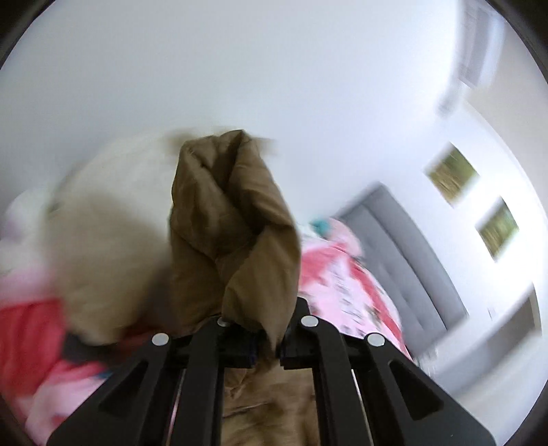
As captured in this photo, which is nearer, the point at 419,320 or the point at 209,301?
the point at 209,301

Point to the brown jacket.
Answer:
(233, 223)

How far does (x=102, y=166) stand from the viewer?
196mm

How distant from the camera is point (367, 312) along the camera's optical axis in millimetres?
1055

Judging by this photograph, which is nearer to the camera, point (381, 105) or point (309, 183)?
point (381, 105)

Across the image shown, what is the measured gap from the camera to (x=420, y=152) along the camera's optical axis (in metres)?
1.483

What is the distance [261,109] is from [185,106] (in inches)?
8.11

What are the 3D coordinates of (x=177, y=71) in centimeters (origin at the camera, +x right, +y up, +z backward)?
(-17.6, 29.6, -28.2)

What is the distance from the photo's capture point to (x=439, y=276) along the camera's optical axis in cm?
138.1

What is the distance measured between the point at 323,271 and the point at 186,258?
36.71 inches

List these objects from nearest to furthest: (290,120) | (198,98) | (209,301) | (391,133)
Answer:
(209,301)
(198,98)
(290,120)
(391,133)

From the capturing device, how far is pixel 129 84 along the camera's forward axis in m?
0.243

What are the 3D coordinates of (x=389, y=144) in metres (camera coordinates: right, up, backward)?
(0.730, 0.529, -1.092)

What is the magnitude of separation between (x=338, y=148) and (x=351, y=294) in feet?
2.436

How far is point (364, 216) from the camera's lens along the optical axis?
5.724 feet

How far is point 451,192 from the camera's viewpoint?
1450 millimetres

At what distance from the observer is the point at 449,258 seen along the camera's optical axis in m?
1.421

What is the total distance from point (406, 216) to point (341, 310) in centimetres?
125.5
